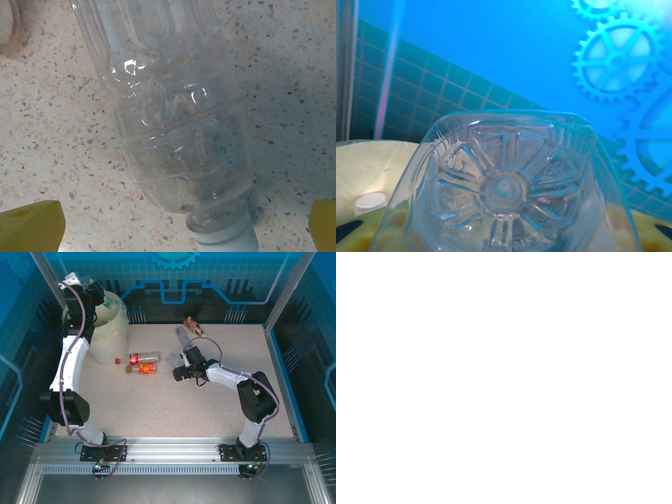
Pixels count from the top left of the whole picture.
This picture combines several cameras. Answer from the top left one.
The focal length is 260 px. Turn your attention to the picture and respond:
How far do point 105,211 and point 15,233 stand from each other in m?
0.092

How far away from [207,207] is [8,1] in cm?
17.1

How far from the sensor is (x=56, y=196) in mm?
165

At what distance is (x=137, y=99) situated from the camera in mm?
105

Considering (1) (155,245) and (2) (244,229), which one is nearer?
(2) (244,229)

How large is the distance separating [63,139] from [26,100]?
39 mm

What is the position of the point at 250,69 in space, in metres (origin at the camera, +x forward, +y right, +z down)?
(0.156, 0.051, -0.035)

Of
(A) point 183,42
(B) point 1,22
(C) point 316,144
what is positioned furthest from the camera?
(B) point 1,22

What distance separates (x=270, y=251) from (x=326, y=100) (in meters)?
0.094

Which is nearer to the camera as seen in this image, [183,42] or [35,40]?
[183,42]

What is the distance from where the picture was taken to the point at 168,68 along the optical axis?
0.101 m

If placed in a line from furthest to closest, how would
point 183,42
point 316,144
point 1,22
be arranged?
1. point 1,22
2. point 316,144
3. point 183,42

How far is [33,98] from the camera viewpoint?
175 millimetres

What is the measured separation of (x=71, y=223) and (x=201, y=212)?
9.0 centimetres

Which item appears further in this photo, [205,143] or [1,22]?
[1,22]

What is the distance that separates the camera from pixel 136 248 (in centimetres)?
15.4

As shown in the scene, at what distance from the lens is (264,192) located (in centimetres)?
14.7

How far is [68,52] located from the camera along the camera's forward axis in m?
0.176

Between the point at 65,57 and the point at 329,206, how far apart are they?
170 millimetres

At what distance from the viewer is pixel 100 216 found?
0.160 metres

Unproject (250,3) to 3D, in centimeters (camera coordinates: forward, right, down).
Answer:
(16.0, 5.4, -7.9)

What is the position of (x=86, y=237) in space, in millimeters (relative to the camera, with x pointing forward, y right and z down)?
(159, -49, 67)

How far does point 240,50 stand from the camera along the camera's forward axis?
6.22 inches
